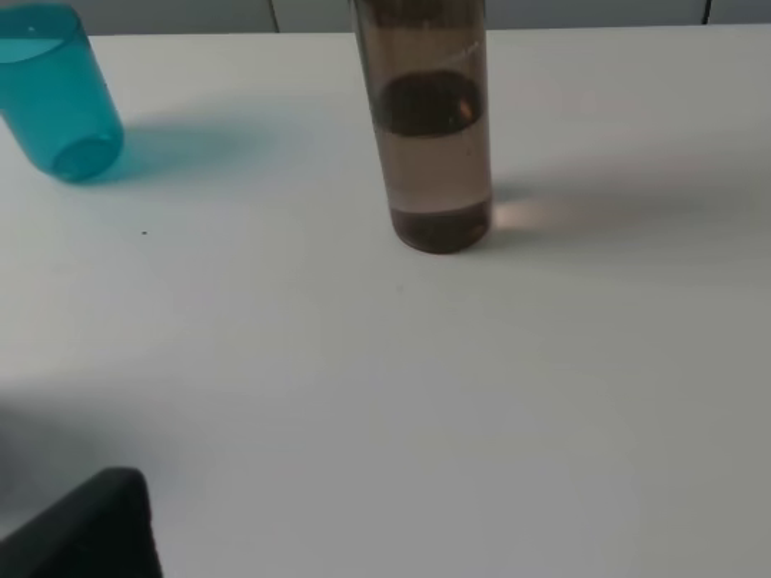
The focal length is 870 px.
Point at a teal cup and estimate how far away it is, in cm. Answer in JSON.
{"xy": [56, 92], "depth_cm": 53.0}
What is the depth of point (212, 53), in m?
0.655
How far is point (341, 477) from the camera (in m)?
0.419
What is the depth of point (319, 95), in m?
0.620
